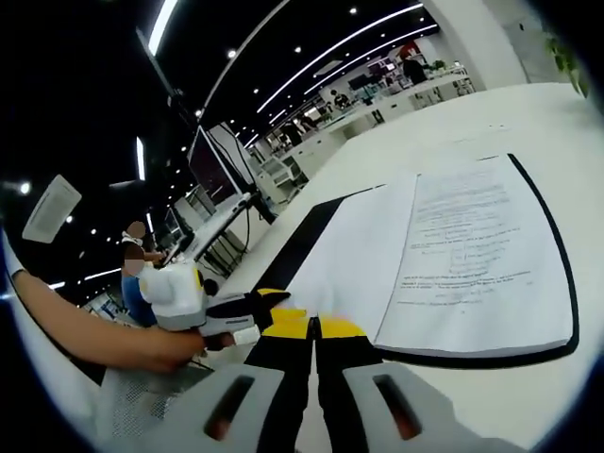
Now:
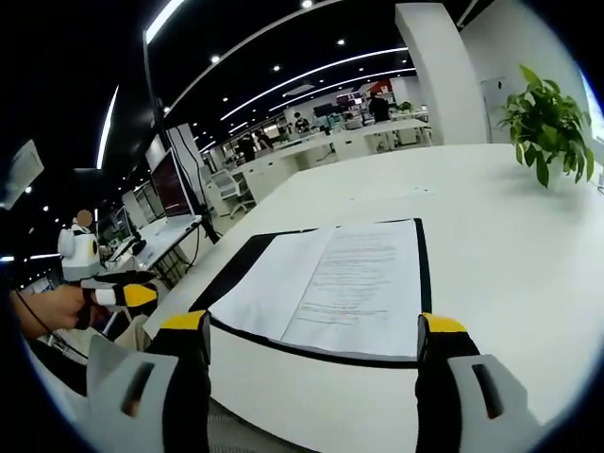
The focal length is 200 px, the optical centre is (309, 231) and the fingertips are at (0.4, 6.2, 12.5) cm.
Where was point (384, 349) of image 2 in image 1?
[540, 335]
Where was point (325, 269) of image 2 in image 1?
[422, 224]
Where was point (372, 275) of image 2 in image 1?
[489, 223]
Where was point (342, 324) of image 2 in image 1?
[470, 303]
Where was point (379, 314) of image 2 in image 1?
[521, 278]
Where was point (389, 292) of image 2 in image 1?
[521, 243]
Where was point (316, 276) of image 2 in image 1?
[412, 235]
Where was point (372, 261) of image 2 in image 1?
[483, 206]
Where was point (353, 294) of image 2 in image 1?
[474, 254]
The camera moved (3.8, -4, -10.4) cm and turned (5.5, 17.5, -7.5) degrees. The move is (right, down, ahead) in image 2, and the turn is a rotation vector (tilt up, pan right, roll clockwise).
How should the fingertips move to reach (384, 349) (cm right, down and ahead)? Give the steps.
Same point in image 1: (540, 335)
Lens distortion: too large to triangulate
Depth ≈ 18.7 cm
Right of the camera ≈ 8.5 cm
Down from the camera ≈ 13.5 cm
Offset = (right, down, depth) - fingertips = (8.5, 13.5, 18.7) - (0.4, 6.2, 12.5) = (8.1, 7.3, 6.2) cm
Between the fingers? no
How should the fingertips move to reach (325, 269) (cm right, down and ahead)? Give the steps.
Same point in image 1: (422, 224)
Lens distortion: too large to triangulate
Depth ≈ 35.3 cm
Right of the camera = (x - centre x) · depth / focal length = (325 - 309) · 35.3 / 200 = 2.8 cm
Down from the camera = (y - centre y) · depth / focal length = (269 - 231) · 35.3 / 200 = 6.7 cm
Offset = (right, down, depth) - fingertips = (2.8, 6.7, 35.3) - (0.4, 6.2, 12.5) = (2.4, 0.5, 22.8) cm
Between the fingers? no
